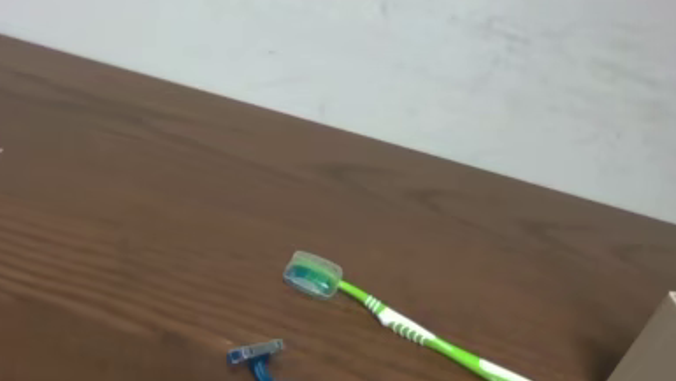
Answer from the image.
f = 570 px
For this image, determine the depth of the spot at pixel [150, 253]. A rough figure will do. About 15 inches
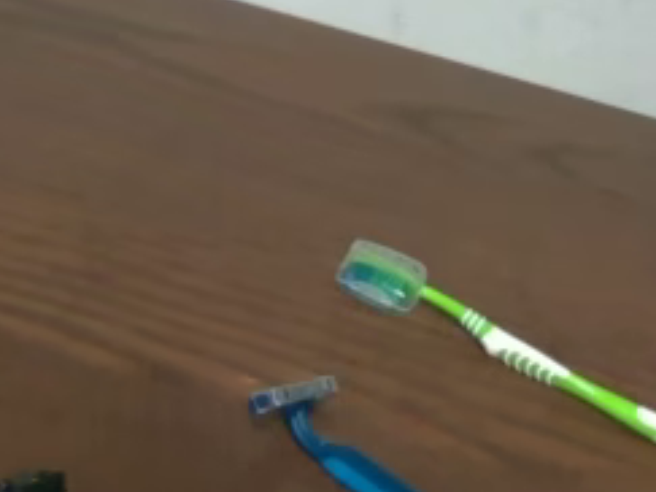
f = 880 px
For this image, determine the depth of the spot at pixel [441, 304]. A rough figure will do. About 15 inches
